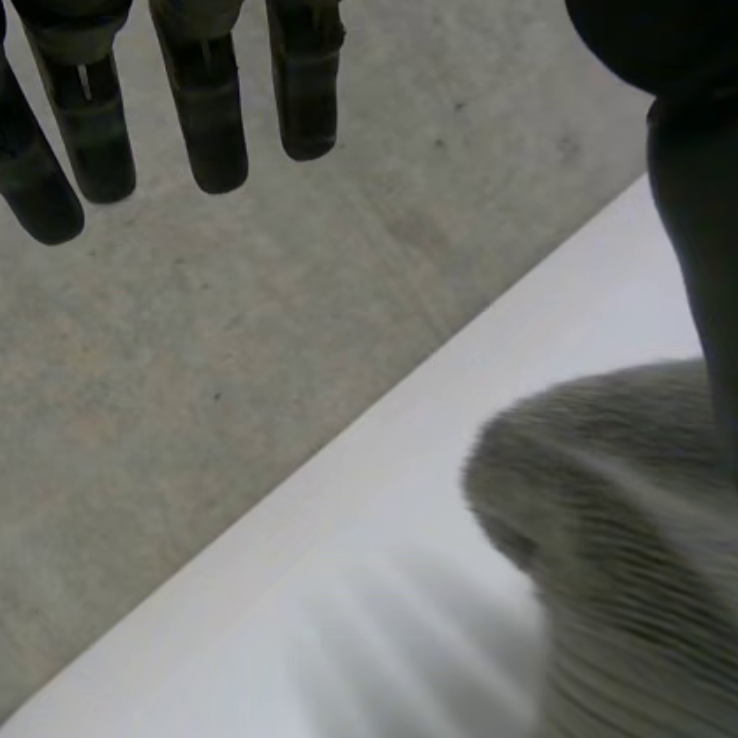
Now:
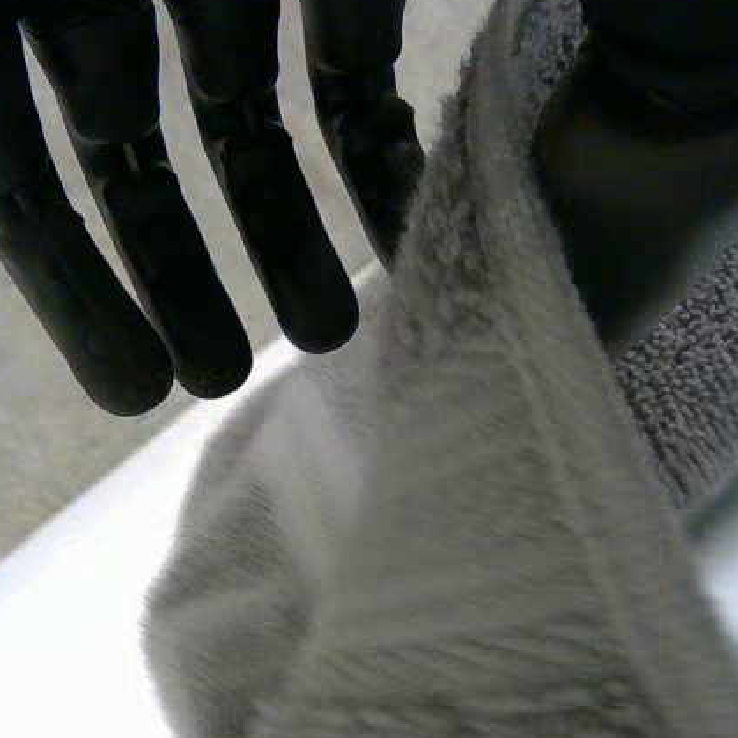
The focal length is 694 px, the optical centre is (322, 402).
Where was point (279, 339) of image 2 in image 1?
[387, 395]
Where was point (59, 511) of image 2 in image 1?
[179, 568]
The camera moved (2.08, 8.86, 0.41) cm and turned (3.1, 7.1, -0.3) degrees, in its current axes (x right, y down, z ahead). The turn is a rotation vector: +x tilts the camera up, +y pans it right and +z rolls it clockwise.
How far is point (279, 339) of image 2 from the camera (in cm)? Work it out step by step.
Match in image 1: (387, 395)
Lens distortion: small
Corrected for the turn = (387, 395) rotated by (-3.1, -7.1, 0.3) degrees = (301, 433)
Shift in y = 433 - 339 = 94 px
Pixels from centre = 433 - 402 = 31 px
Depth = (focal length * move down - pixels from centre * move ahead) / shift = (694 * 8.86 - 31 * 0.41) / 94 = (6148.84 - 12.71) / 94 = 6136.13 / 94 = 65.3 cm
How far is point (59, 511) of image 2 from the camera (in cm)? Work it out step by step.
Match in image 1: (179, 568)
Lens distortion: small
Corrected for the turn = (179, 568) rotated by (-3.1, -7.1, 0.3) degrees = (83, 614)
Shift in y = 614 - 511 = 103 px
Pixels from centre = 614 - 402 = 212 px
Depth = (focal length * move down - pixels from centre * move ahead) / shift = (694 * 8.86 - 212 * 0.41) / 103 = (6148.84 - 86.92) / 103 = 6061.92 / 103 = 58.9 cm
